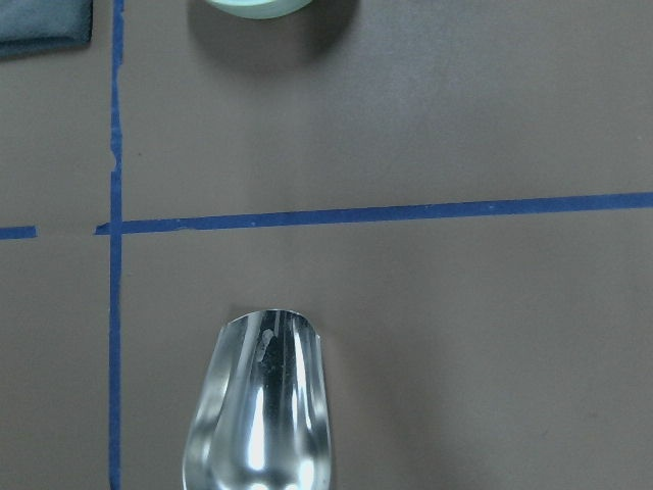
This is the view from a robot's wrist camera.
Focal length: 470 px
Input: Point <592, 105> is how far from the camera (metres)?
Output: 0.318
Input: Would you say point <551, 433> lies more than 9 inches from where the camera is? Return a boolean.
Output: True
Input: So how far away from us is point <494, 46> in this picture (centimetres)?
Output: 33.1
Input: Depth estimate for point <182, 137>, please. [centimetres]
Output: 36.6
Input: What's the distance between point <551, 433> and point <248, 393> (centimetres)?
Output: 20.2
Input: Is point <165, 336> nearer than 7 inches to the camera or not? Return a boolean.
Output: False
